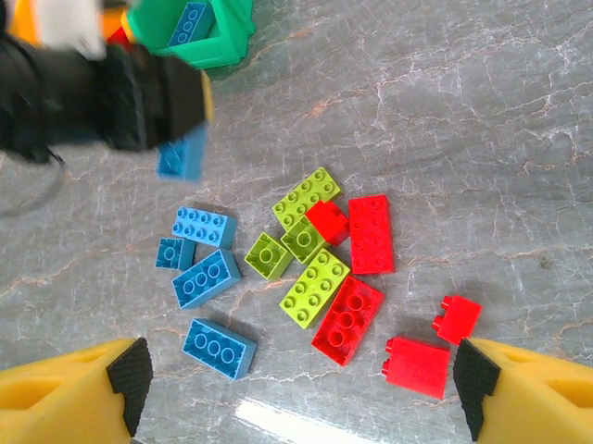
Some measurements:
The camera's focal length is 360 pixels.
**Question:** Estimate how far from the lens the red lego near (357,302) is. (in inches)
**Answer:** About 11.5in

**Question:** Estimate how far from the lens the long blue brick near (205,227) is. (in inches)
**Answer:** About 14.4in

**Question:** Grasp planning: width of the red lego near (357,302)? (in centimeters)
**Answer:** About 3.4cm

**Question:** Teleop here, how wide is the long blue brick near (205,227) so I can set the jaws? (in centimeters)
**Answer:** About 3.2cm

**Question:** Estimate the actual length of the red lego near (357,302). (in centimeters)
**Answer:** About 6.3cm

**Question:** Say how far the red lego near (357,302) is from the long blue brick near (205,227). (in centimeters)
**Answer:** About 17.0cm

